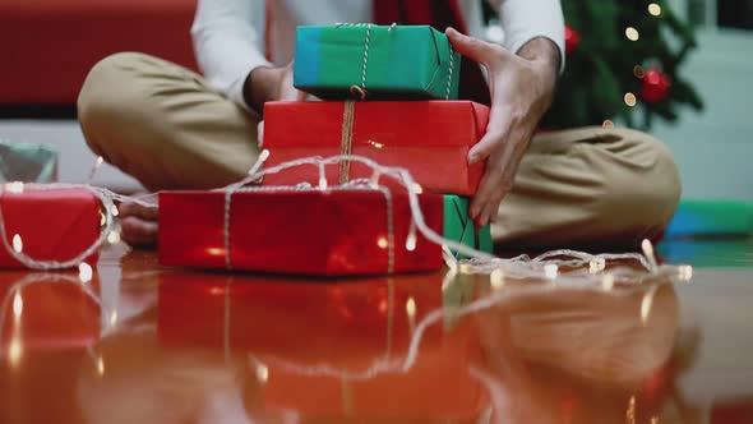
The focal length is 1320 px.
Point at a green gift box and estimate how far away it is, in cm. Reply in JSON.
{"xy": [375, 63], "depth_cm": 140.3}
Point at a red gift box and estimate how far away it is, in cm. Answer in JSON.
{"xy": [296, 233], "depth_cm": 127.5}
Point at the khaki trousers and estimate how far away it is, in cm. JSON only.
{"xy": [221, 150], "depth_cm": 174.8}
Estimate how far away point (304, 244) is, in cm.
127.5
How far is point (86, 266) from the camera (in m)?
1.34
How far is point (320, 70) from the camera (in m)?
1.42
